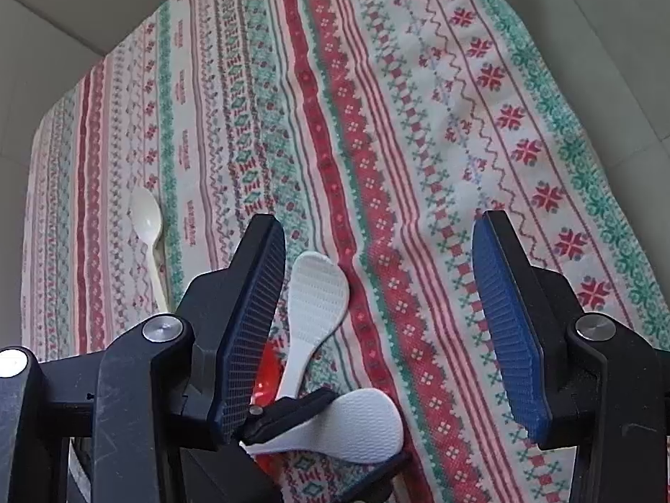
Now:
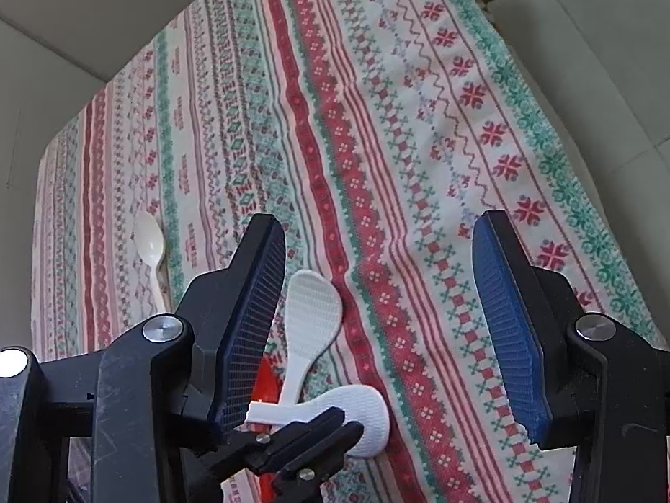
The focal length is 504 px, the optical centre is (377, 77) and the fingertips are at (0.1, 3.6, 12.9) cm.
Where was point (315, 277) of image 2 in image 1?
[321, 258]
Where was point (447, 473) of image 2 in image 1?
[454, 466]
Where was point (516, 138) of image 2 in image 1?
[536, 122]
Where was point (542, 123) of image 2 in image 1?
[562, 108]
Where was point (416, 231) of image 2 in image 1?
[429, 215]
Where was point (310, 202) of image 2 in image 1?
[317, 182]
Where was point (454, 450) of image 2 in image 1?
[463, 442]
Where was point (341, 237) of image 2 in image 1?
[349, 219]
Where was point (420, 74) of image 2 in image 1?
[436, 54]
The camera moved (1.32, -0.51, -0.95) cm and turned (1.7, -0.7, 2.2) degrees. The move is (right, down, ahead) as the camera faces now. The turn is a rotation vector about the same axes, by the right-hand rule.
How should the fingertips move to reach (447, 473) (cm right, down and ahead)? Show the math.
In image 1: (454, 466)
Lens distortion: too large to triangulate
Depth ≈ 20.5 cm
Right of the camera ≈ 3.7 cm
Down from the camera ≈ 21.0 cm
Offset = (right, down, depth) − fingertips = (3.7, 21.0, 20.5) − (0.1, 3.6, 12.9) = (3.6, 17.4, 7.6) cm
Is that point where the fingertips would close? no
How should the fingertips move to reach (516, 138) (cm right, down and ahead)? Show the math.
In image 1: (536, 122)
Lens distortion: small
Without the rotation = (536, 122) rotated by (-1.7, 0.7, -2.2) degrees = (545, 131)
Parallax in x = 545 − 516 = 29 px
Pixels from centre = 545 − 377 = 168 px
Depth = (focal length × move right − pixels from centre × move ahead) ÷ parallax = (504 × 1.32 − 168 × (-0.95)) ÷ 29 = (665.28 − (-159.6)) ÷ 29 = 824.88 ÷ 29 = 28.4 cm
Right of the camera ≈ 8.1 cm
Down from the camera ≈ 3.5 cm
Offset = (right, down, depth) − fingertips = (8.1, 3.5, 28.4) − (0.1, 3.6, 12.9) = (8.0, -0.1, 15.5) cm
Is that point where the fingertips would close? no
